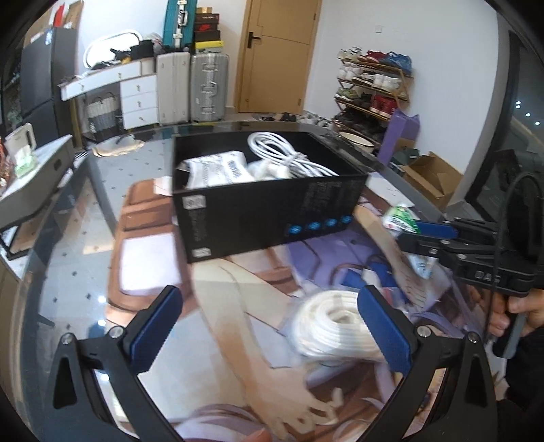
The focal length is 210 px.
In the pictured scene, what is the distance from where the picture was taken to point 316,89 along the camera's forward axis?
2.162 meters

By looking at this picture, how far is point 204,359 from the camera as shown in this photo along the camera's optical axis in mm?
115

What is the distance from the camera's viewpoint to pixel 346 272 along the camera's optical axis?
0.188m

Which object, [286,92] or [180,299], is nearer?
[180,299]

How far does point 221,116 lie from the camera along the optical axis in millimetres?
1763

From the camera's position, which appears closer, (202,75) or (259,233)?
(259,233)

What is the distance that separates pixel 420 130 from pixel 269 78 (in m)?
1.794

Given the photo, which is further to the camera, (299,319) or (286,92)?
(286,92)

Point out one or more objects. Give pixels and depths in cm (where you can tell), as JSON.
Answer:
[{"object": "white cable", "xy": [282, 156]}, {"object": "shoe rack", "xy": [370, 88], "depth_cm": 124.8}, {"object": "white cord coil", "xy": [326, 326]}, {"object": "white packet", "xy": [217, 169], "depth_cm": 18.5}]

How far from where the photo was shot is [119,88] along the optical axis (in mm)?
1188

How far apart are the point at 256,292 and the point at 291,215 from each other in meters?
0.071

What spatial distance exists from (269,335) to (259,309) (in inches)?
0.90

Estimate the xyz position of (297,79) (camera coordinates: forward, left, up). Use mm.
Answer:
(2166, -341, 1875)

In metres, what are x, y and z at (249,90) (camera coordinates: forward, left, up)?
(2.095, 0.251, 1.610)

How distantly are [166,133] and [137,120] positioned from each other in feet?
5.276

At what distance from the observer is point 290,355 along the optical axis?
12.6cm

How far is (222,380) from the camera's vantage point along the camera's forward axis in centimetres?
10.6

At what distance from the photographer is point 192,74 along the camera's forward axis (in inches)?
54.26
